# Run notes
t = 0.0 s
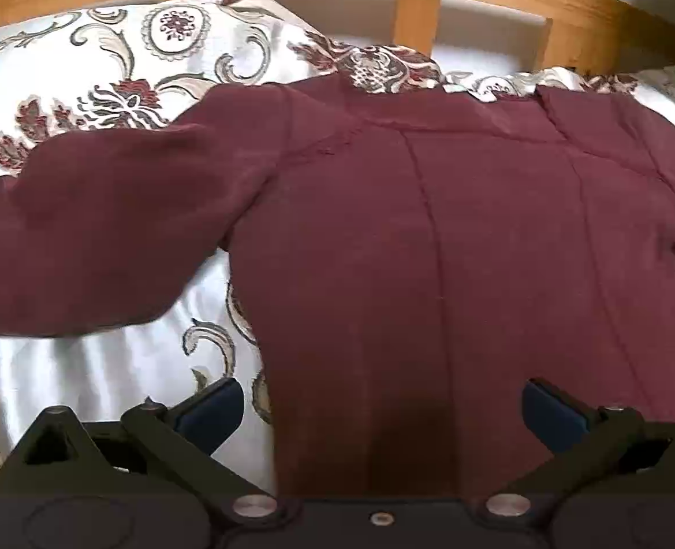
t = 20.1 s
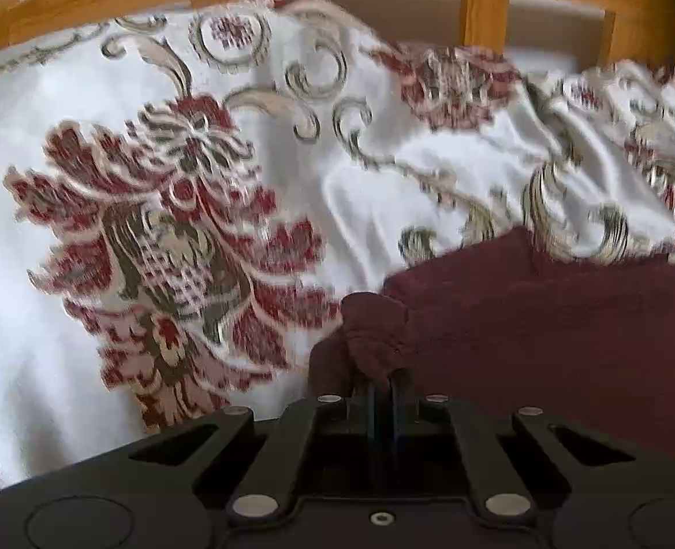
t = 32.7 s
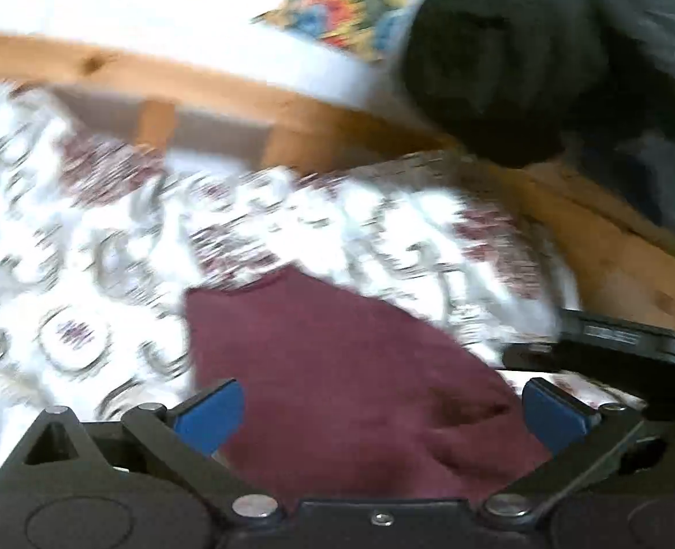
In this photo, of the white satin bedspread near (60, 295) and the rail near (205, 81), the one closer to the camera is the white satin bedspread.
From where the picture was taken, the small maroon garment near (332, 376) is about 33 cm away.
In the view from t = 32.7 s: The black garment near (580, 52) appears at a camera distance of 38 cm.
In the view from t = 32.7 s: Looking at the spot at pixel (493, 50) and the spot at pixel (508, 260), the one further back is the spot at pixel (508, 260).
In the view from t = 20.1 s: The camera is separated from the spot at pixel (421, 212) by 25 cm.
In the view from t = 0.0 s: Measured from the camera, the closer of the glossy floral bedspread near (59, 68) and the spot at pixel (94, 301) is the spot at pixel (94, 301).
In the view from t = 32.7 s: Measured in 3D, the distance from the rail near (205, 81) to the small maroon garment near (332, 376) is 41 cm.
